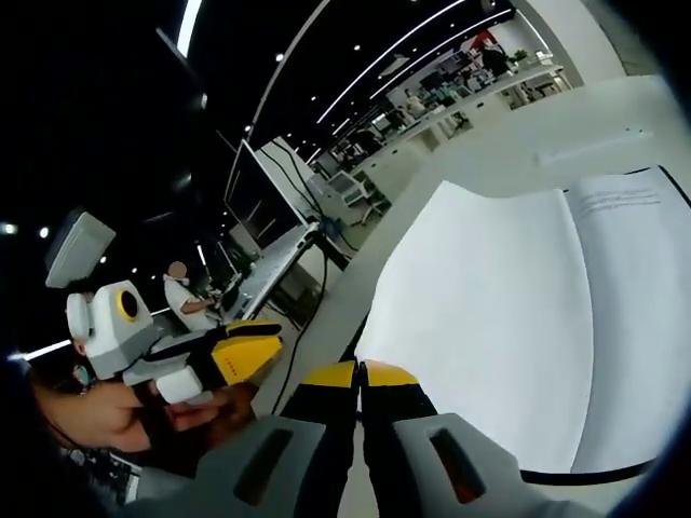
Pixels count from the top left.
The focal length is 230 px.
Query: How far do you reckon the sheet at 486,292 is from pixel 498,187?
Result: 255 mm
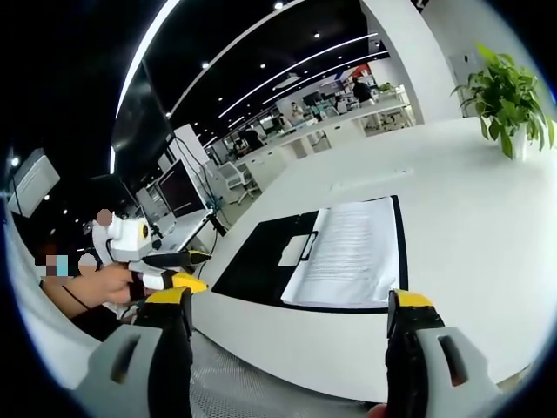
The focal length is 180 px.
Query: How far do you reckon the pages at 348,247 is from pixel 393,125?
Result: 4315 mm
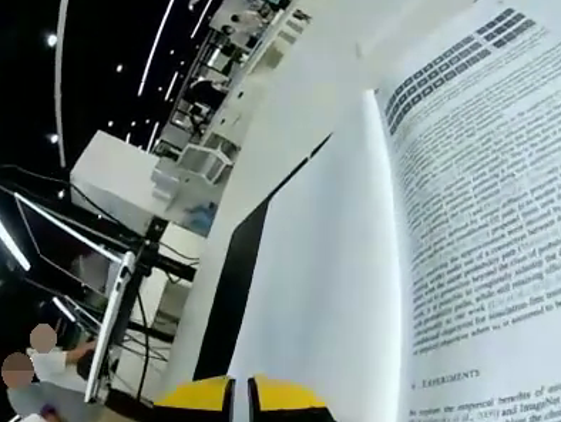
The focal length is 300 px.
Query: How far do you reckon the blank page at 336,287 is from pixel 57,77?
Result: 3665 mm
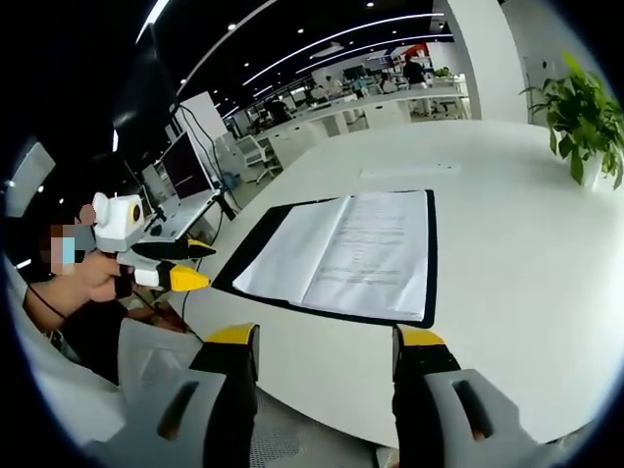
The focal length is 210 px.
Query: How far do you reckon pixel 324,234 is from the folder at 264,244?
Result: 168 mm
